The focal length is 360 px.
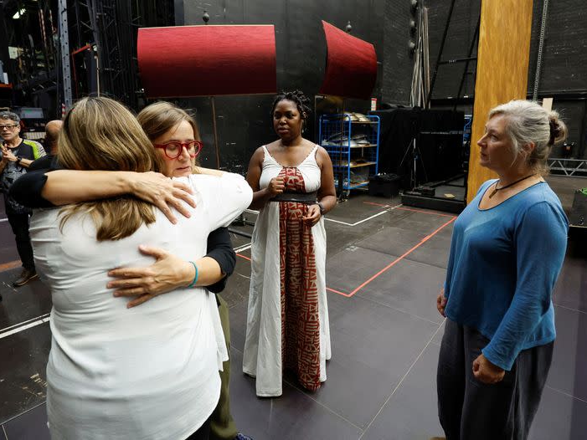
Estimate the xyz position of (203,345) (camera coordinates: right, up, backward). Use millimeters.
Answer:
(-233, -327, -943)

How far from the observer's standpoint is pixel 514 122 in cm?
115

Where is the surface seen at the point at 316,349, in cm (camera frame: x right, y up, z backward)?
(14, -74, -204)

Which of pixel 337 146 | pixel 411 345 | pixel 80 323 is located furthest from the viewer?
pixel 337 146

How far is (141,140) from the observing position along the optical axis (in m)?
0.86

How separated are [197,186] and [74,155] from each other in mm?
273

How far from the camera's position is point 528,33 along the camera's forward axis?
15.6 ft

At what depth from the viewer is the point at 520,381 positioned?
3.84ft

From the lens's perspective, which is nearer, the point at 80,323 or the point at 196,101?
the point at 80,323

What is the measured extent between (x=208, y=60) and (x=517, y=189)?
374 centimetres

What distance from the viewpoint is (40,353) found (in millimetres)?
2555

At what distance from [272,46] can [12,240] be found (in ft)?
13.9

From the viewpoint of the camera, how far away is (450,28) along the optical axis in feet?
39.9

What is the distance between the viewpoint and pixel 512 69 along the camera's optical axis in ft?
14.7

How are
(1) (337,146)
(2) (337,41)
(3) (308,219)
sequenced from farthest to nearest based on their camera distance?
(1) (337,146) → (2) (337,41) → (3) (308,219)

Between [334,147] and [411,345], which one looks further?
[334,147]

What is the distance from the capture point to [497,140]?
1190 mm

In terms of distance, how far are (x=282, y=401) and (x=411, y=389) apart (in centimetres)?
77

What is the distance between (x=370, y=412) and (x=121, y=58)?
20.7 ft

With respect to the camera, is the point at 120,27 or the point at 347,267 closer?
the point at 347,267

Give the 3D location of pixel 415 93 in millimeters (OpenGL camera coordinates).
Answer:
(2983, 3088, -8664)

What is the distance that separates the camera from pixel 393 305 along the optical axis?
10.2 ft

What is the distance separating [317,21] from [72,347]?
26.5 ft
